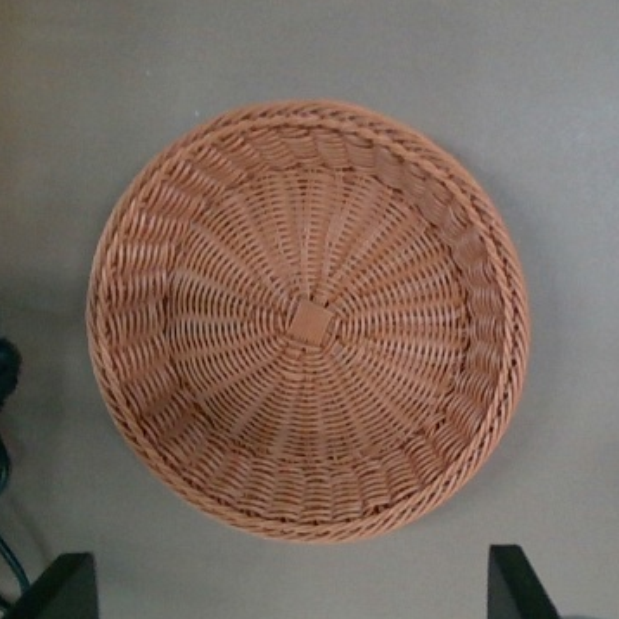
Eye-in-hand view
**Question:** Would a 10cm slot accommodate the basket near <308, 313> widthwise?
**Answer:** nope

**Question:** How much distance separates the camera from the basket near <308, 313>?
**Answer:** 475mm

